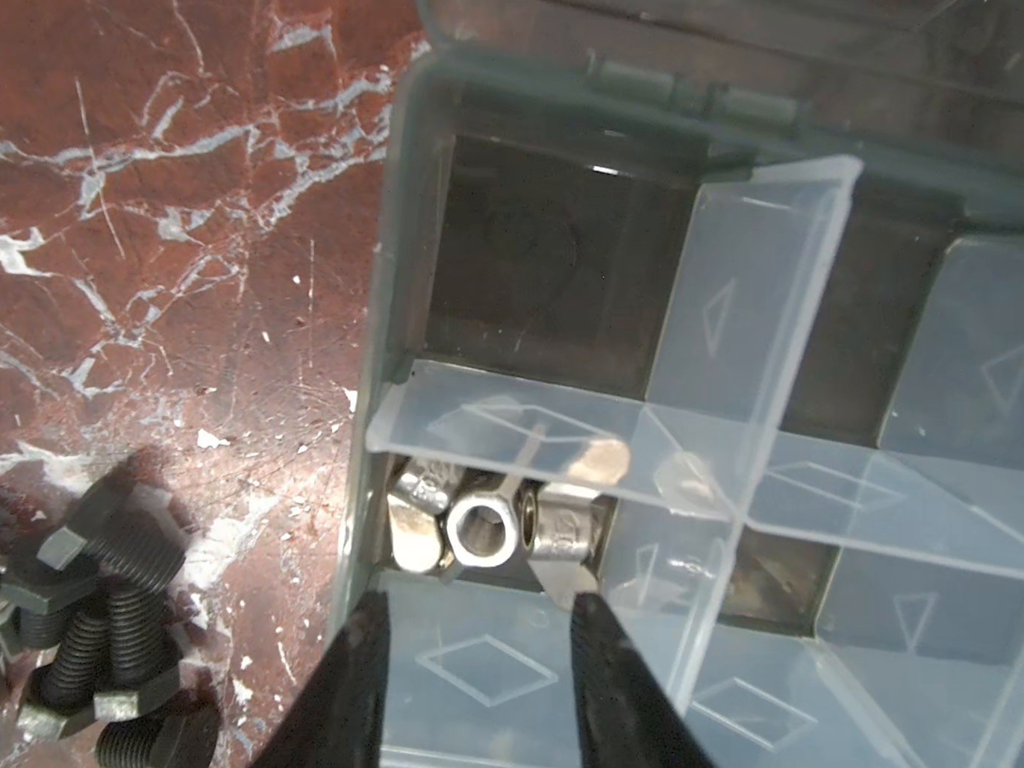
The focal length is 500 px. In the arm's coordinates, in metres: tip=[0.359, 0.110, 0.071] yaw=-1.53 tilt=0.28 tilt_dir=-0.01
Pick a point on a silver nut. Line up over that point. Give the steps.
Silver nut: at (481, 533)
Spot straight below the gripper: (477, 509)
Error right in the image ≈ 0.001 m
Error up in the image ≈ -0.009 m
Image right, in the arm's axes = (cos(yaw), sin(yaw)) = (cos(-1.53), sin(-1.53)) = (0.041, -0.999)
Image up, in the arm's axes = (-sin(yaw), cos(yaw)) = (0.999, 0.041)
Move = error right * image right + error up * image up = 0.001 * (0.041, -0.999) + (-0.009) * (0.999, 0.041) = (-0.009, -0.001) m
New position = tip + move = (0.359, 0.110) + (-0.009, -0.001) = (0.350, 0.109) m
Distance to move = sqrt((-0.009)^2 + (-0.001)^2) = 0.009 m
Already lined up (within 0.02 m)? 0.009 < 0.02, so yes
